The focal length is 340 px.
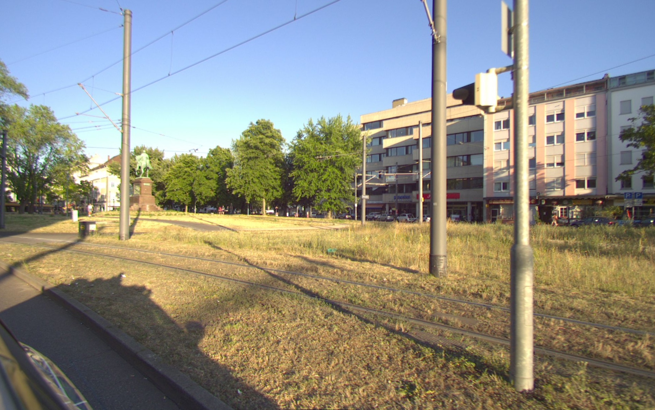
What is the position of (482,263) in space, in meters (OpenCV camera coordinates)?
(4.67, 1.69, 9.90)

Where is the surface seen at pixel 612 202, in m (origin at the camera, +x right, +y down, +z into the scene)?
(34.96, -0.11, 41.07)

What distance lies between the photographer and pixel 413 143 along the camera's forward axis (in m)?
70.2

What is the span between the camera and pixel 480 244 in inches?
490

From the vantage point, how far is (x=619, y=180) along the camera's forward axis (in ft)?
133

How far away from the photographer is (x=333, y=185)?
51471mm

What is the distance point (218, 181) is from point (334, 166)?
33893mm

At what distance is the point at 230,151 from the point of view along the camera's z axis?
77.2m

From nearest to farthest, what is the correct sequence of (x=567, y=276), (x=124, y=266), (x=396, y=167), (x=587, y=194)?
1. (x=567, y=276)
2. (x=124, y=266)
3. (x=587, y=194)
4. (x=396, y=167)

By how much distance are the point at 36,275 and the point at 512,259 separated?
13.0 metres

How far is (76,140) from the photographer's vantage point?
74620 millimetres

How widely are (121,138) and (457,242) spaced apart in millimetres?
16427

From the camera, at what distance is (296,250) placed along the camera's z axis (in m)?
12.7

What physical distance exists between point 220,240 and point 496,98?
15.5 m

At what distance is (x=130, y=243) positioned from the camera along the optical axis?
16070 millimetres

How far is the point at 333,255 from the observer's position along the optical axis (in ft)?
39.0

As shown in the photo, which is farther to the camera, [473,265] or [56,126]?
[56,126]

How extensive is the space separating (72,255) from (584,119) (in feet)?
176

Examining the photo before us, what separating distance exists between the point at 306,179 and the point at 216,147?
33436mm

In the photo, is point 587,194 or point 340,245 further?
point 587,194

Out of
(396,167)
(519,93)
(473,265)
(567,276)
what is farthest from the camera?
(396,167)

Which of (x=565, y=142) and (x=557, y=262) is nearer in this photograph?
(x=557, y=262)

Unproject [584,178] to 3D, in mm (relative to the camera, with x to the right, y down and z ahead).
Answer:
(33145, -3080, 43012)
